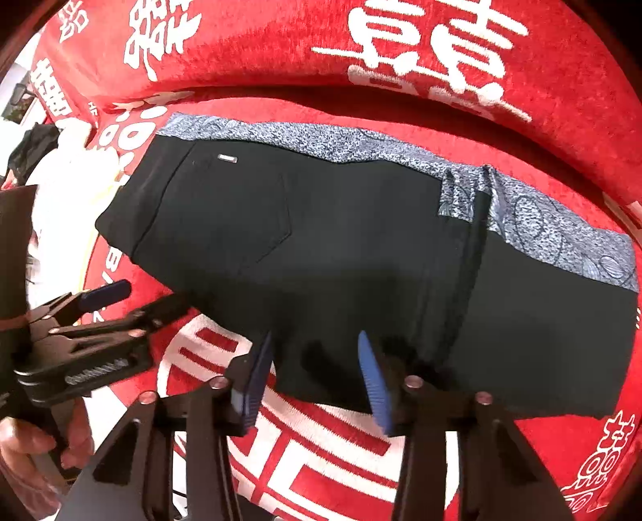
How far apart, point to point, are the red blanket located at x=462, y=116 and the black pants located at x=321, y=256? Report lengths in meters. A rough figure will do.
0.21 m.
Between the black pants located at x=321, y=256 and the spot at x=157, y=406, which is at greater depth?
The black pants located at x=321, y=256.
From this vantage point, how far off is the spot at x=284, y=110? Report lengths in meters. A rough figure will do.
0.25 m.
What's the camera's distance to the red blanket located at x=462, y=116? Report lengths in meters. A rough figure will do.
0.19 m.
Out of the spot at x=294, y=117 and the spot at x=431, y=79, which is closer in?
The spot at x=431, y=79.
